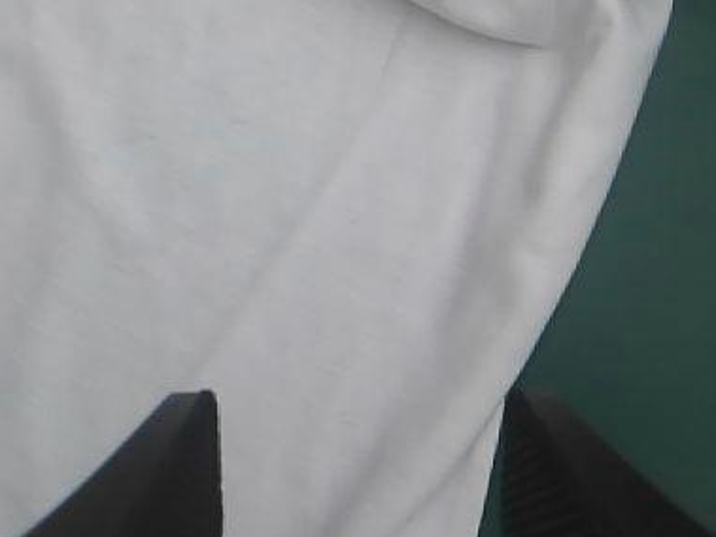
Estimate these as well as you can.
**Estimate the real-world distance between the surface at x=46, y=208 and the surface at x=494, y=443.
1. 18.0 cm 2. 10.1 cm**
1.

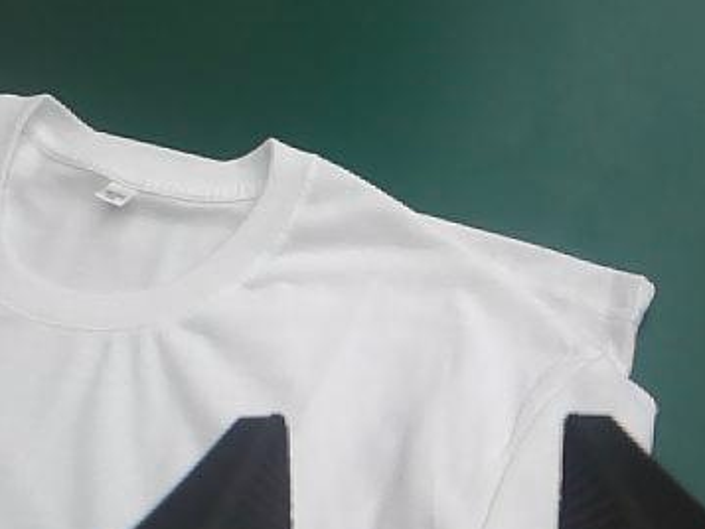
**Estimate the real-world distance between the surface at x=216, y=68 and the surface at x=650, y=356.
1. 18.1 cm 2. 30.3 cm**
2.

